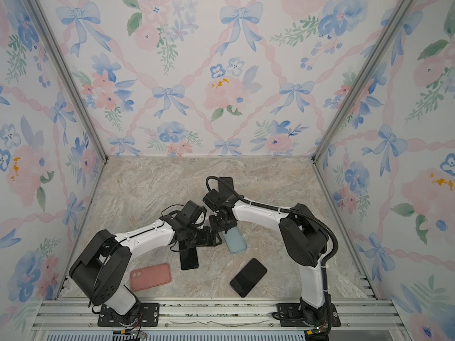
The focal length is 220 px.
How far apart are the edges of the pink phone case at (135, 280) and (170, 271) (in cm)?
13.4
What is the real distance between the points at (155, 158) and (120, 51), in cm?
53.8
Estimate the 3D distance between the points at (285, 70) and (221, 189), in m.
0.579
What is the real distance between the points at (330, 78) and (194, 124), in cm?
62.0
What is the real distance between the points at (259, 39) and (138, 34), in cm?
44.7
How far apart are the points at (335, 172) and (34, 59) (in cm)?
134.0
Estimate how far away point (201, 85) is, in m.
0.961
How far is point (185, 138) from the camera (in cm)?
117.9
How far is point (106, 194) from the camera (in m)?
1.076
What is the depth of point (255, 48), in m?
0.851
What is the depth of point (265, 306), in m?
0.787
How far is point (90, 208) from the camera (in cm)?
105.9
